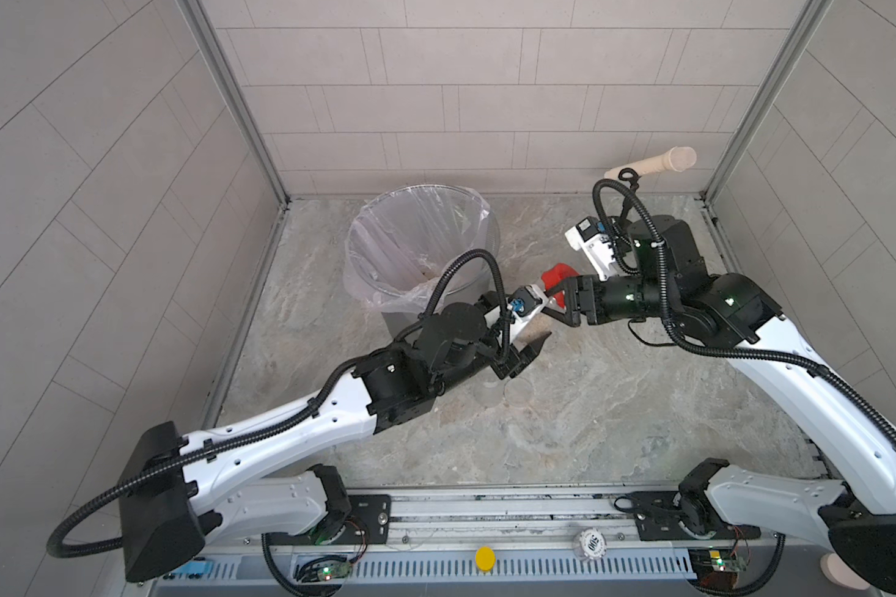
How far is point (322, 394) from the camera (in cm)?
48.6
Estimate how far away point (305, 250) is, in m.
1.10
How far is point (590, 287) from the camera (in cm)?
58.2
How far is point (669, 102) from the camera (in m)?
1.05
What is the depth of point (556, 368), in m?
0.92
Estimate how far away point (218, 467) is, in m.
0.41
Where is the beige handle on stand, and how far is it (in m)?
(677, 159), 0.870 m
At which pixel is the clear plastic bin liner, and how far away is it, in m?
(399, 242), 0.889 m
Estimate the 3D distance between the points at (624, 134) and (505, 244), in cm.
40.4
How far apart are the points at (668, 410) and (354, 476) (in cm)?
59.6
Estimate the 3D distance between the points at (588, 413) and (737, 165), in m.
0.74
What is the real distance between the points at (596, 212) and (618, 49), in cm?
52.0
